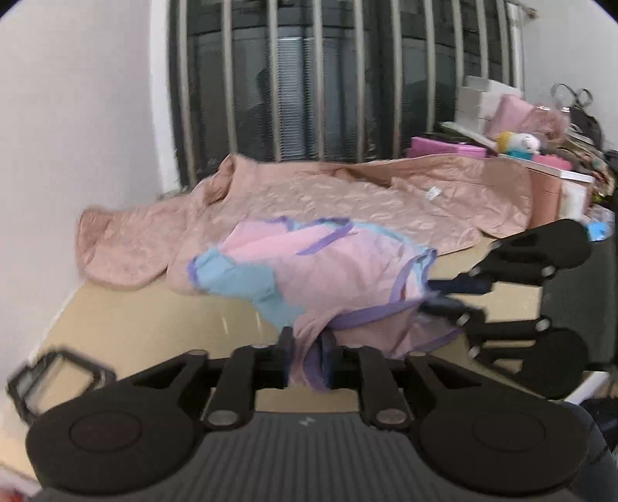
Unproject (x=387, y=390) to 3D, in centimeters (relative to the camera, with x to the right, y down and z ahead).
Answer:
(2.2, 3.4, 7.1)

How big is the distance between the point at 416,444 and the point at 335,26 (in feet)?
3.375

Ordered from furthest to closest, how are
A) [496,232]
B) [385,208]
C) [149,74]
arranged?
[149,74] → [385,208] → [496,232]

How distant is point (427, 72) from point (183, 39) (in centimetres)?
77.7

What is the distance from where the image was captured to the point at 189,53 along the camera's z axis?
0.663m

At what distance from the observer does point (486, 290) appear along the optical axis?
17.2cm

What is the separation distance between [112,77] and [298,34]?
0.561m

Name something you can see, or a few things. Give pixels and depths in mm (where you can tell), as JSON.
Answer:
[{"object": "plush toy", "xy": [518, 143], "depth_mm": 495}, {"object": "beige table", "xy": [147, 328], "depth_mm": 285}, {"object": "pink case", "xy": [448, 147], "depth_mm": 673}, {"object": "quilted pink blanket", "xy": [348, 201], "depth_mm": 613}, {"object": "pink garment", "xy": [332, 270]}, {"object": "white wall", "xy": [77, 116]}]

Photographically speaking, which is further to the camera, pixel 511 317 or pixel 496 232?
pixel 496 232

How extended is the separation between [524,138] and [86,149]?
0.921m

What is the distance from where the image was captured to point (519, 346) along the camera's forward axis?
12.9cm

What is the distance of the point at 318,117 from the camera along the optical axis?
77.4 centimetres

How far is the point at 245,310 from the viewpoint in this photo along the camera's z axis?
31.3cm

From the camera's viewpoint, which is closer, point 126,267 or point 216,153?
point 126,267

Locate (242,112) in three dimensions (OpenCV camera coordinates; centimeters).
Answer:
(-19.5, -45.2, 77.1)

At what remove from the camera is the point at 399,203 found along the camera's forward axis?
59.6 cm

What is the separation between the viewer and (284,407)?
20.4 cm

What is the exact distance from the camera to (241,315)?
0.999 feet
